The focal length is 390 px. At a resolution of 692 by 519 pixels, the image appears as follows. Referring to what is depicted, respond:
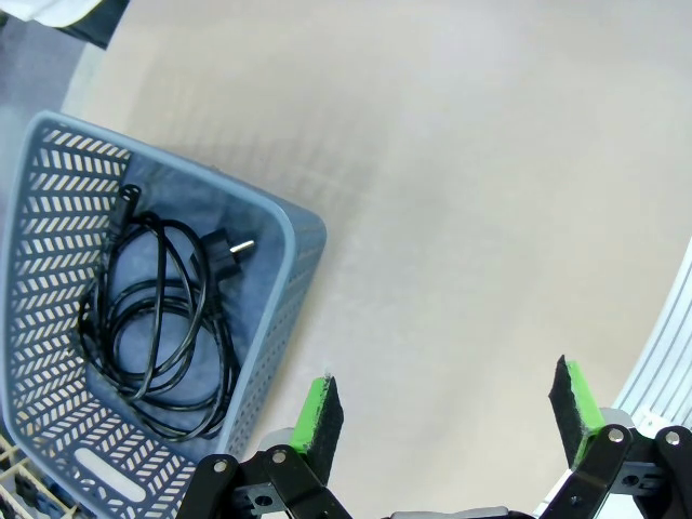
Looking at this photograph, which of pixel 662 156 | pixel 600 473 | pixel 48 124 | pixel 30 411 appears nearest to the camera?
pixel 600 473

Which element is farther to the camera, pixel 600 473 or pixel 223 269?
pixel 223 269

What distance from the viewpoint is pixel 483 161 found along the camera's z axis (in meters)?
0.28

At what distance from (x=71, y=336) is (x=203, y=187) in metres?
0.21

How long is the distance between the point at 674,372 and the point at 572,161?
221 millimetres

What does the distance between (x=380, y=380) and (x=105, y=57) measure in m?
0.42

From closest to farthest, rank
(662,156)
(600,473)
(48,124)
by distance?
(600,473) < (48,124) < (662,156)

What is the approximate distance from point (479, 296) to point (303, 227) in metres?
0.15

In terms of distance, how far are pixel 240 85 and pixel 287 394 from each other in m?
0.27

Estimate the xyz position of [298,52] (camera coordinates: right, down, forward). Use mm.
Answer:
(-39, -175, 288)

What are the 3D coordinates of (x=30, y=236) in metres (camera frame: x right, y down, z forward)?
(-0.245, -0.023, 0.234)

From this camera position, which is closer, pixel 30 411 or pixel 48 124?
pixel 48 124

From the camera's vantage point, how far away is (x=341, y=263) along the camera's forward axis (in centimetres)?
30.4

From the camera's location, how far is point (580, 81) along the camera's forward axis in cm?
25.7

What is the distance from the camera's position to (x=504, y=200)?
0.28 metres

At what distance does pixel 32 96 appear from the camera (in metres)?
1.30

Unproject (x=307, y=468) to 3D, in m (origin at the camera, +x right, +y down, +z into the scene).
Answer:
(-0.009, 0.049, 0.086)

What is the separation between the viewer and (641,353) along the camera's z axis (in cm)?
27.1

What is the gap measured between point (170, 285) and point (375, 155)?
0.21 meters

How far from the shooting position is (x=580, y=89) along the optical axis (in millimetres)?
258

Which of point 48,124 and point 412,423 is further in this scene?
point 412,423

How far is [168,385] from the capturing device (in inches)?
12.23

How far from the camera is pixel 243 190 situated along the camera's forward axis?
180mm
